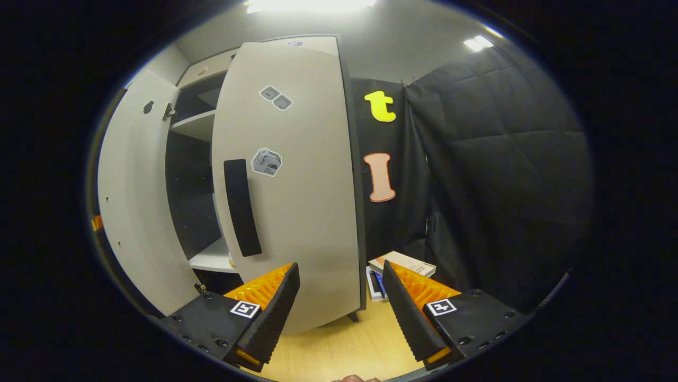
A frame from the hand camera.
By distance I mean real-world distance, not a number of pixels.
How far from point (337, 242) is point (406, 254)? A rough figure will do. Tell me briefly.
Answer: I'd say 88 cm.
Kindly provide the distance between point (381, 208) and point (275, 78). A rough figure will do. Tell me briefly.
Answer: I'd say 88 cm.
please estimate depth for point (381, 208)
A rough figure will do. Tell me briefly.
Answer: I'd estimate 96 cm.
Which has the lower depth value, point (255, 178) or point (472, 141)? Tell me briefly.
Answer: Point (255, 178).
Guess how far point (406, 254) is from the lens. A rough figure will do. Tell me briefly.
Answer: 101 cm, roughly.
